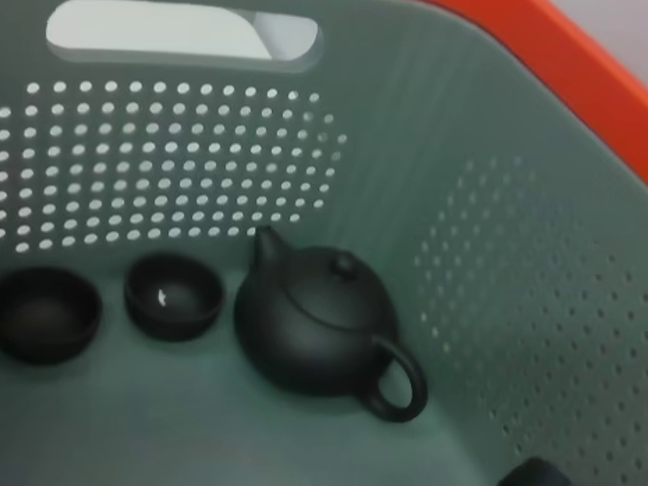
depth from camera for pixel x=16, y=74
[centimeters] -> Approximately 31.3 centimeters.
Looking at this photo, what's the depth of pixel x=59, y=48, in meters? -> It's about 0.315 meters away.
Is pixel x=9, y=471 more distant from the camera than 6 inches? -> Yes.
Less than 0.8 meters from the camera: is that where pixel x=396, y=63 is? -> Yes.
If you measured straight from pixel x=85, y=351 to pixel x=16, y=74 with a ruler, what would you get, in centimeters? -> Best guess: 13.3 centimeters.
